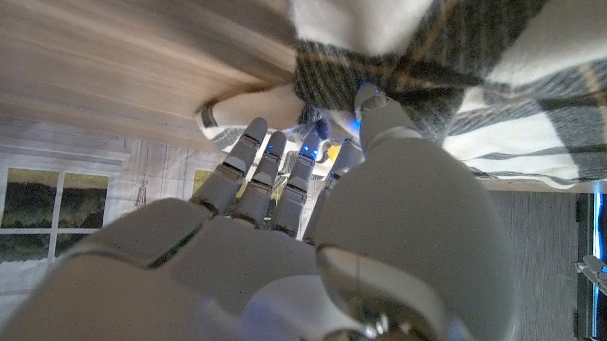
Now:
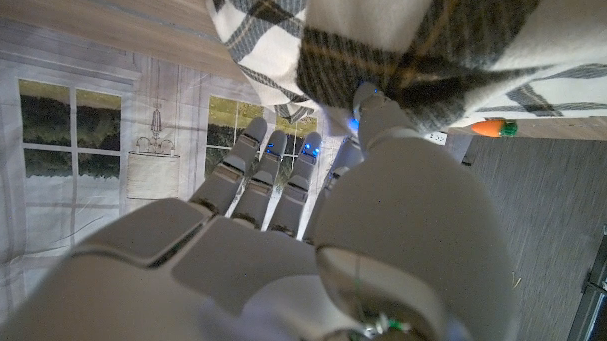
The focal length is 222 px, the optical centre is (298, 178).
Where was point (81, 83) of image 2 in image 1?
[71, 167]
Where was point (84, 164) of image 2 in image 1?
[62, 245]
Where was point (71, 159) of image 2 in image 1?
[49, 241]
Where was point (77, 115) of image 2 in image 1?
[62, 197]
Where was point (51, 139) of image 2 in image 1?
[31, 222]
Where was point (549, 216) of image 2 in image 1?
[526, 257]
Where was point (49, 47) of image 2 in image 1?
[45, 138]
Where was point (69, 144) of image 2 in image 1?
[49, 226]
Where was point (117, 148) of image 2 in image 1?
[99, 226]
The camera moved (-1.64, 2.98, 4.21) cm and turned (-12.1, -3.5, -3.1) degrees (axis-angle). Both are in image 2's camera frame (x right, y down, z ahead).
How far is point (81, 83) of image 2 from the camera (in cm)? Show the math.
In image 1: (71, 167)
Lens distortion: small, but non-square pixels can throw off triangulation
Depth: about 49.0 cm
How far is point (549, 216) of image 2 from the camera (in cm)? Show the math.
In image 1: (526, 257)
Lens distortion: small, but non-square pixels can throw off triangulation
Depth: about 139.4 cm
